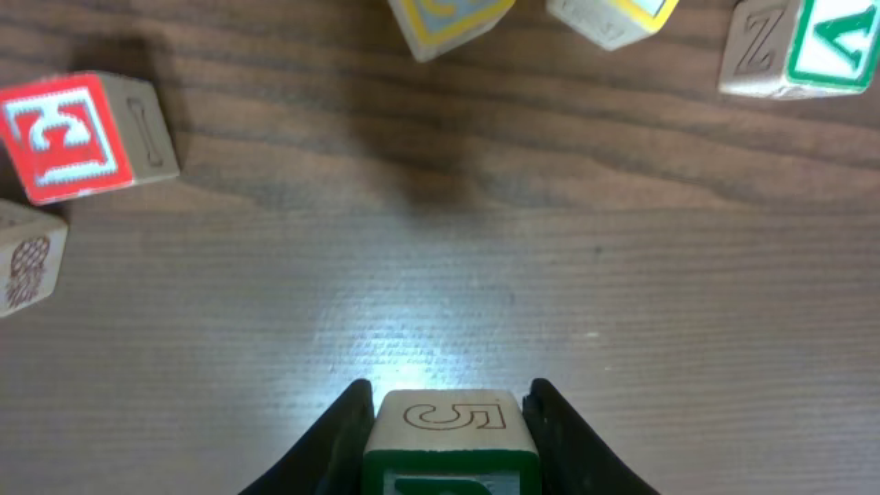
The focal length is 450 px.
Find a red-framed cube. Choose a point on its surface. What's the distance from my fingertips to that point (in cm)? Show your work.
Where the fingertips would meet: pixel (438, 406), depth ≈ 9.5 cm
Red-framed cube: pixel (84, 129), depth ≈ 11.9 cm
Ahead = object depth - fingertip depth = 11.9 - 9.5 = 2.4 cm
Right of the fingertips ≈ -9.5 cm
Down from the fingertips ≈ -6.5 cm
Straight-line distance = √(ahead² + right² + down²) = √(2.4² + (-9.5)² + (-6.5)²) = 11.8 cm
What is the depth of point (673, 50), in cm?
15.8
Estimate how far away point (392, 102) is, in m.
0.153
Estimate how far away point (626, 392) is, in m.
0.191
